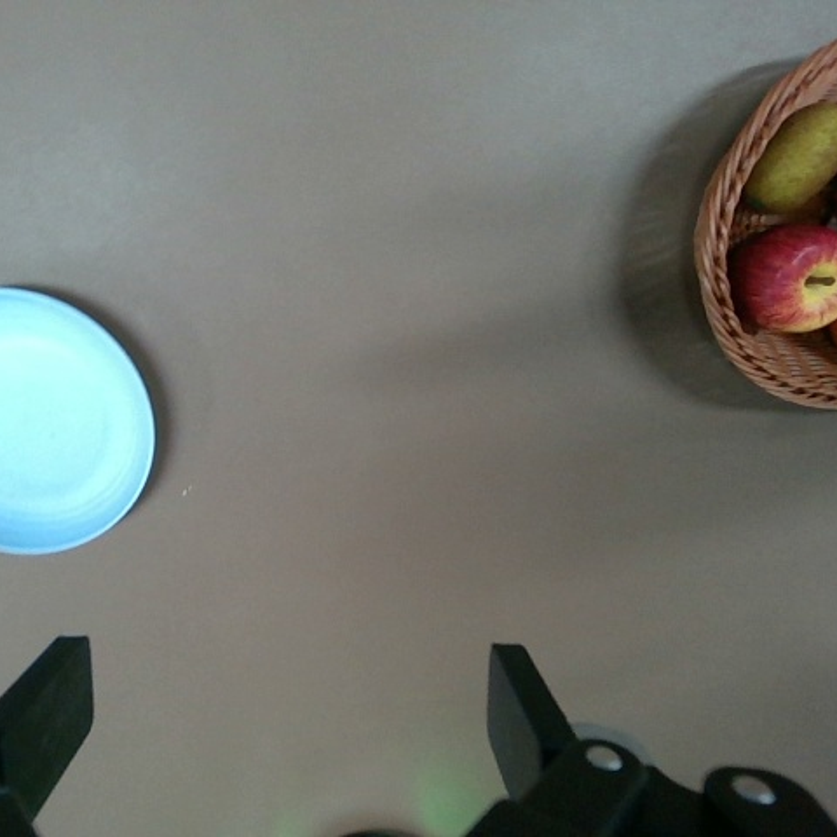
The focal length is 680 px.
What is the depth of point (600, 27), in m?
0.443
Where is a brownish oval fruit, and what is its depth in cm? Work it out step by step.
Location: (801, 154)
Edges: (771, 141), (834, 177)
Size in pixels = √((834 - 771)² + (177 - 141)²) = 73 px
Physical size ≈ 4.5 cm
Depth = focal length · physical size / size in pixels = 680 · 4.5 / 73 = 41.9 cm
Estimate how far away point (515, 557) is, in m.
0.562
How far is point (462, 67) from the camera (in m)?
0.446
